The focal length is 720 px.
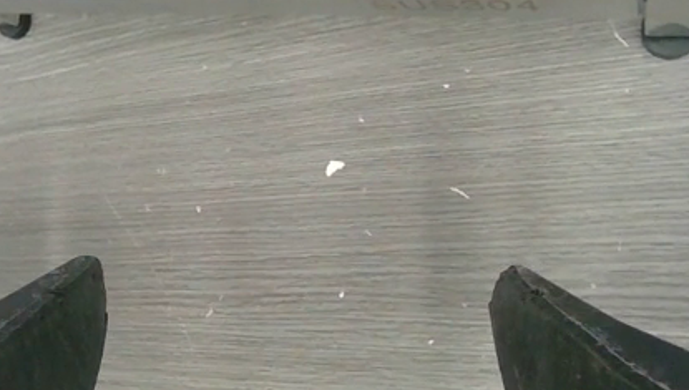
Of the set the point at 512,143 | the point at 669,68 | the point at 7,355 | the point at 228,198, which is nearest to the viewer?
the point at 7,355

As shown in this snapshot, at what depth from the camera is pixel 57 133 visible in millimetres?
432

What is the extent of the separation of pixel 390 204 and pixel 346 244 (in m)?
0.030

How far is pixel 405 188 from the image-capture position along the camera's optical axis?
344mm

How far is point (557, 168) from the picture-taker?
0.318m

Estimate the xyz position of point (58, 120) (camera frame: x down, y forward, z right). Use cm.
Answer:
(-4.6, 43.2, -17.5)

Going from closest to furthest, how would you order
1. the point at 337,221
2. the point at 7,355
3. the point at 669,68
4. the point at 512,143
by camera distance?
the point at 7,355
the point at 669,68
the point at 512,143
the point at 337,221

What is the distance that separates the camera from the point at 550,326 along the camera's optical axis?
0.116 metres

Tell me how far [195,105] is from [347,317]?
0.144 metres

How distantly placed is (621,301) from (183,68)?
0.254 m

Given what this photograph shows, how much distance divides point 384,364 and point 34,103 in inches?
10.72

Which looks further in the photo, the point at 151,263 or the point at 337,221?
the point at 151,263

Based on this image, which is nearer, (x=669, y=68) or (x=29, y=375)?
(x=29, y=375)

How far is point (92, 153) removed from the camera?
1.379 feet

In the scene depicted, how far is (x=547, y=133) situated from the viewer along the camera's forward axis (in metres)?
0.321

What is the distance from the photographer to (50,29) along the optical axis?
1.442 feet

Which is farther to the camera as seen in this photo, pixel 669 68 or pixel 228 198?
pixel 228 198

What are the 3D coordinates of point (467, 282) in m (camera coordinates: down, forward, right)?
(0.040, 0.330, 0.056)

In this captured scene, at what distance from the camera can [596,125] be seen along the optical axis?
0.313 meters

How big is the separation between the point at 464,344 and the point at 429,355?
0.018 metres

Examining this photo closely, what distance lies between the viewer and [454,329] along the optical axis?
1.088 ft

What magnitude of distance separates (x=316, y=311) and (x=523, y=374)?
23.6 cm

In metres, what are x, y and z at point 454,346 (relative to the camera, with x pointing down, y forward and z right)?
(0.069, 0.331, 0.050)
